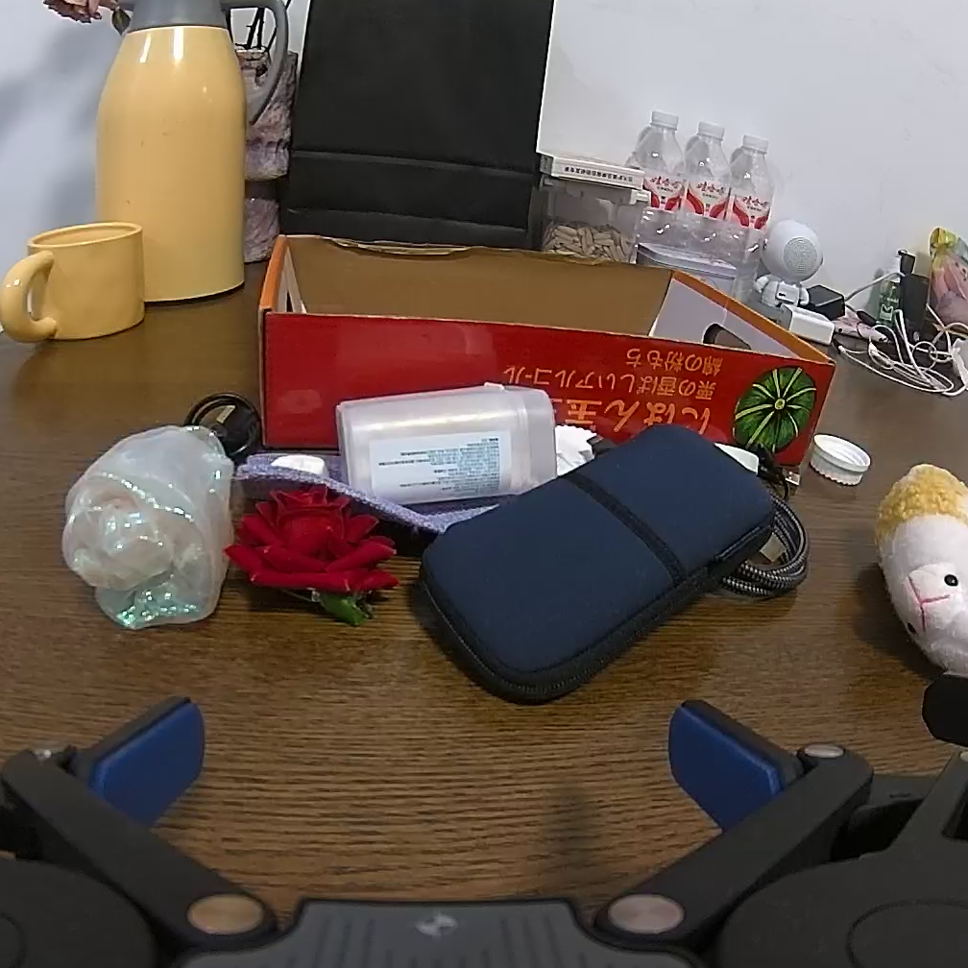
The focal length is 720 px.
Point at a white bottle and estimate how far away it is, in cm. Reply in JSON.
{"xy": [445, 440], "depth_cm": 27.3}
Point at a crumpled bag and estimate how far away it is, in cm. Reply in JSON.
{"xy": [148, 525], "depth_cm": 21.2}
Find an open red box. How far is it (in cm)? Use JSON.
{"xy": [389, 352], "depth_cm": 33.0}
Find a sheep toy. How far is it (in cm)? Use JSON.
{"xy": [956, 565], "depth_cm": 24.1}
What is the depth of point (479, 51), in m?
0.601
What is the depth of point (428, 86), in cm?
62.3
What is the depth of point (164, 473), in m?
0.220
